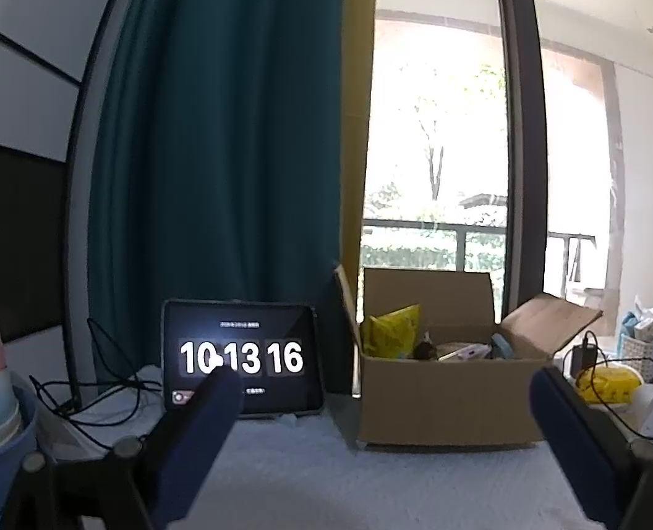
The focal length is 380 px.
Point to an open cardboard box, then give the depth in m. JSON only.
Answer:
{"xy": [447, 398], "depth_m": 0.442}

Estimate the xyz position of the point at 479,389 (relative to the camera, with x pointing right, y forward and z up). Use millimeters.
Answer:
(193, 441, -162)

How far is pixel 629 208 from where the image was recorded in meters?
1.825

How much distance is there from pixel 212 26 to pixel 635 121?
8.231ft

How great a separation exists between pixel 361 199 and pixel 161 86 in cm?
41.0

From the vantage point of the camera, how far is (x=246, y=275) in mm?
628

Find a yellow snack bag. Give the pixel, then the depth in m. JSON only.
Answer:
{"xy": [391, 332], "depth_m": 0.603}

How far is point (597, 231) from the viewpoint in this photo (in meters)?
1.938

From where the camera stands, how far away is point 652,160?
5.446 ft

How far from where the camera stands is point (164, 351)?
1.714 ft

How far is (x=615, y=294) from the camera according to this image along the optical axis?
1929 mm

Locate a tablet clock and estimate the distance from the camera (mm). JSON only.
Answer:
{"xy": [242, 358], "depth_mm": 560}

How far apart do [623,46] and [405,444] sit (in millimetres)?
2298

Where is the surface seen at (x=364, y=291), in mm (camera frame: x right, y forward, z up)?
(73, 728, -50)

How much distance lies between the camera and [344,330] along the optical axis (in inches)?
25.36

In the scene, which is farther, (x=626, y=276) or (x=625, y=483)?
(x=626, y=276)

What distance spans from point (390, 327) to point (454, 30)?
74.6cm

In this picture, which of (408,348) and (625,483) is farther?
(408,348)

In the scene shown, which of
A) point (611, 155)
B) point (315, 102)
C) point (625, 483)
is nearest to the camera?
point (625, 483)

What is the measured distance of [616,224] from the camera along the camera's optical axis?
6.182ft
